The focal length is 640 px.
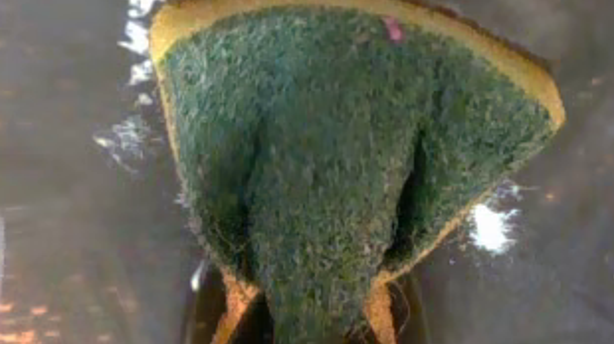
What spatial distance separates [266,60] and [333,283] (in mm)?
30

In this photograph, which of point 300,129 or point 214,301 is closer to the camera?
point 300,129

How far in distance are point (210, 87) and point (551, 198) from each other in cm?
6.2

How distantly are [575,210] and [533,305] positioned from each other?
2.0 centimetres

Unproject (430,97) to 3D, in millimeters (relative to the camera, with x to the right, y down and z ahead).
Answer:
(16, -10, 83)

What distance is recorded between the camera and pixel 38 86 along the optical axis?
0.348ft

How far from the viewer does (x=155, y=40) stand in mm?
88

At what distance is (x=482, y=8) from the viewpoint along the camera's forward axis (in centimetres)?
9.3

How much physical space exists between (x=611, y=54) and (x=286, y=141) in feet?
0.179

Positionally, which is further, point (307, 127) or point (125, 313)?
point (125, 313)

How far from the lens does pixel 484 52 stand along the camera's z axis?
0.269 feet

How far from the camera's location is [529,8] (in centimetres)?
9.4

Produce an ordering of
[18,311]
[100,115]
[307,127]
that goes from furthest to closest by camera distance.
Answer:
1. [18,311]
2. [100,115]
3. [307,127]

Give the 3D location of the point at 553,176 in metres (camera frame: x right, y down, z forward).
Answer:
(0.041, 0.001, 0.108)

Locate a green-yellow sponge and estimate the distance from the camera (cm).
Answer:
(337,157), 8.2 cm

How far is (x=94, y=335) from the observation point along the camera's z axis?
5.11 inches

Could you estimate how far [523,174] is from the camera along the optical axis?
0.352 feet

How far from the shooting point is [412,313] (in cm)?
12.0
